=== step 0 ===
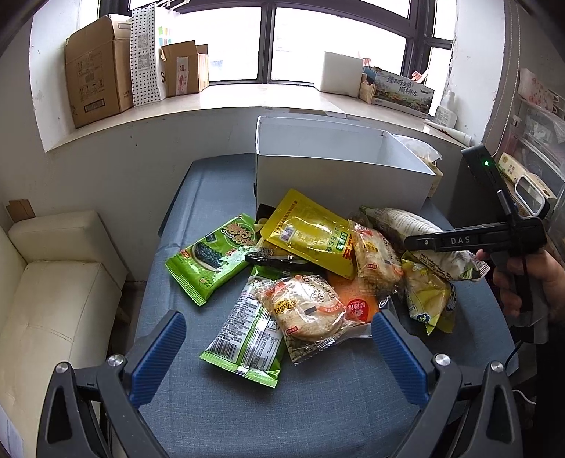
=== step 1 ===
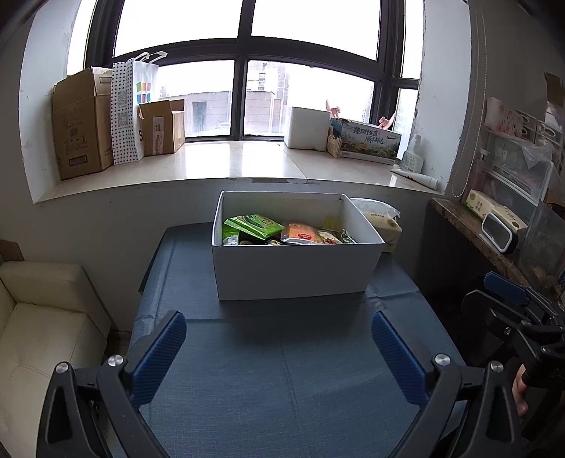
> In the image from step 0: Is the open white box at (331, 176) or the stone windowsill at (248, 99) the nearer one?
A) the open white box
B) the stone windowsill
A
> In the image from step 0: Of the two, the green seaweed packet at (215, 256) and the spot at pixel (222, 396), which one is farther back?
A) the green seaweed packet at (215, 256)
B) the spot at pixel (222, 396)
A
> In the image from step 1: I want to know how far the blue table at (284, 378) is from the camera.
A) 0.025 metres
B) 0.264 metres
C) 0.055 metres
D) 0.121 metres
B
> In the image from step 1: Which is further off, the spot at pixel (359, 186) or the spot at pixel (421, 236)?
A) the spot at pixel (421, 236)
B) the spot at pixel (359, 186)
A
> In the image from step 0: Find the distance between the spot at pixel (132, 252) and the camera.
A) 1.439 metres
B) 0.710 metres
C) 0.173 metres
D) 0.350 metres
B
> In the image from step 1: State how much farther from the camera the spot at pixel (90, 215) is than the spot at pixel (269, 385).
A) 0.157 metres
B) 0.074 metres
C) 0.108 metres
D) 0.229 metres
D
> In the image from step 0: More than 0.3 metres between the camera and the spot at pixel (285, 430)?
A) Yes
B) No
B
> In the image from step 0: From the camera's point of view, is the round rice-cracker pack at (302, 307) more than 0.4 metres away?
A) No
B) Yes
A
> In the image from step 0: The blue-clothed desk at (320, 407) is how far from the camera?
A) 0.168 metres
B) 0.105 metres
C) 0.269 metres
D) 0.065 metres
A
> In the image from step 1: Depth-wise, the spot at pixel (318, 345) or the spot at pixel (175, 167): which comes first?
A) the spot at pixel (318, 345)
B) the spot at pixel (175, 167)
A
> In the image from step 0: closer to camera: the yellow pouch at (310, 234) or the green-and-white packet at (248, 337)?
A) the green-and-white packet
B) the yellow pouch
A
